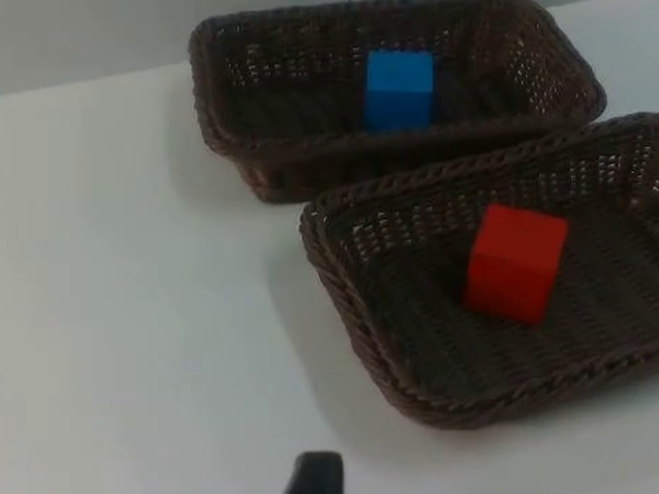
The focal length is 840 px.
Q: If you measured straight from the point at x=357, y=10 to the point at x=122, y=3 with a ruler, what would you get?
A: roughly 200 millimetres
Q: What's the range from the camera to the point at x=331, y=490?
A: roughly 101 millimetres
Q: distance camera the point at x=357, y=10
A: roughly 708 millimetres
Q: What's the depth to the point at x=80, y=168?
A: roughly 669 millimetres
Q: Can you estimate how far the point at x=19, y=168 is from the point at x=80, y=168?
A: roughly 47 millimetres
